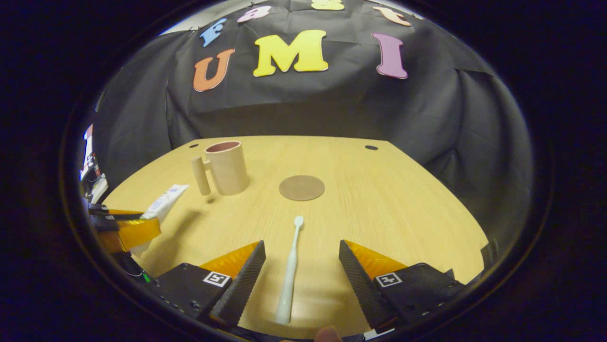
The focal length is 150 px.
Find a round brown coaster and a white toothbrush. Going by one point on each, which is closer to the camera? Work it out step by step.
Round brown coaster: at (301, 187), depth ≈ 29.4 cm
White toothbrush: at (290, 266), depth ≈ 13.7 cm
Comparison: 13.7 < 29.4
Answer: white toothbrush
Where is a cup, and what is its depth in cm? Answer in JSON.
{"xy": [226, 167], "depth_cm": 24.6}
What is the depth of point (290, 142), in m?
0.597
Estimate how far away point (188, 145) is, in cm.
66.6
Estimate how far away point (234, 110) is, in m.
0.675
